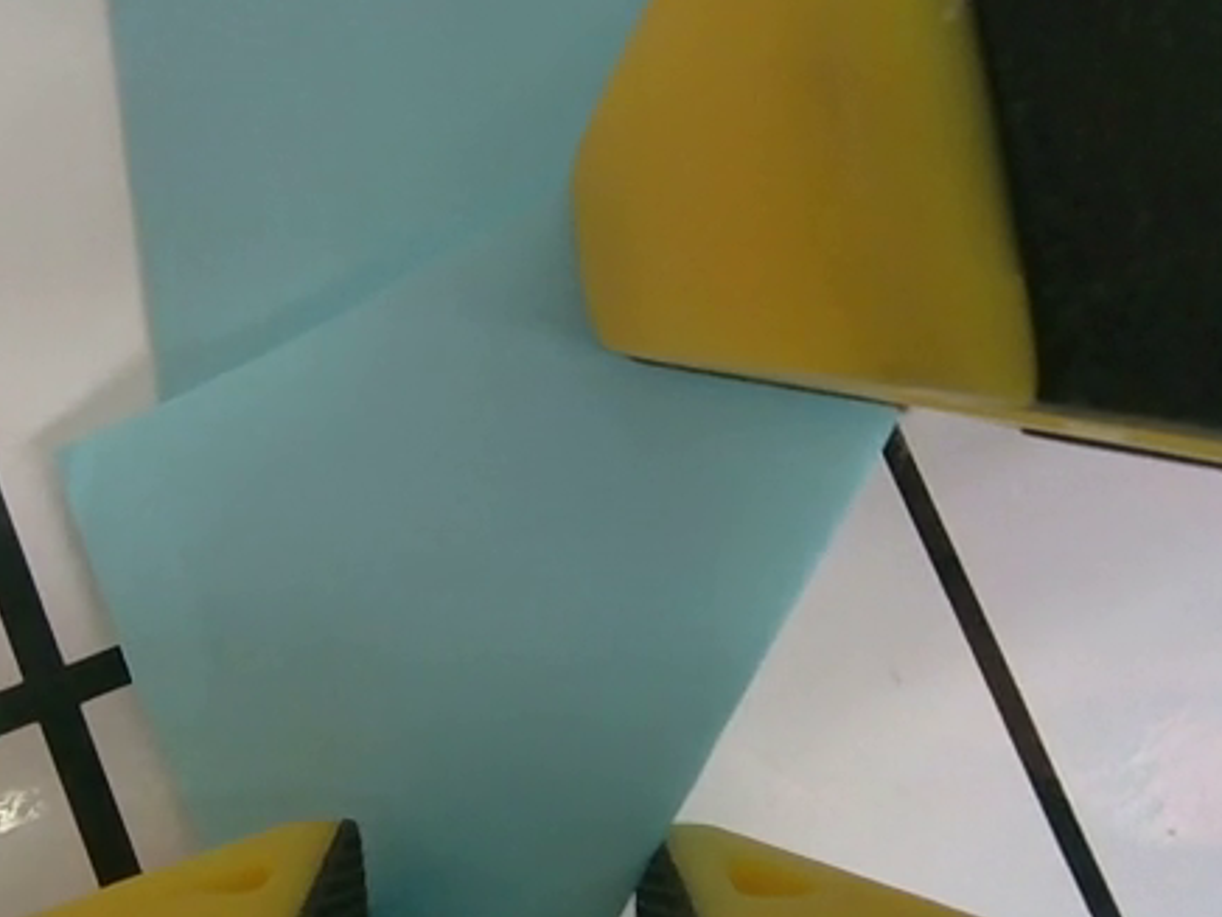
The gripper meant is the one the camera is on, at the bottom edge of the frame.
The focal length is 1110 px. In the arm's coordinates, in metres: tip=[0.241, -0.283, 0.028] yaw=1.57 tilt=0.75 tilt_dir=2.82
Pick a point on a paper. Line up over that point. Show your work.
Paper: pixel (435, 632)
Where the gripper would land: (450, 854)
Gap right in the picture ≈ -0.002 m
Gap up in the picture ≈ 0.022 m
Picture right, in the arm's axes = (cos(yaw), sin(yaw)) = (cos(1.57), sin(1.57)) = (0.001, 1.000)
Picture up, in the arm's axes = (-sin(yaw), cos(yaw)) = (-1.000, 0.001)
Move = gap right × picture right + gap up × picture up = -0.002 × (0.001, 1.000) + 0.022 × (-1.000, 0.001) = (-0.022, -0.002) m
Target = tip + move = (0.241, -0.283) + (-0.022, -0.002) = (0.219, -0.285) m
Distance to move = √((-0.022)² + (-0.002)²) = 0.022 m
Lined up to begin with (within 0.02 m)? 0.022 ≥ 0.02, so no
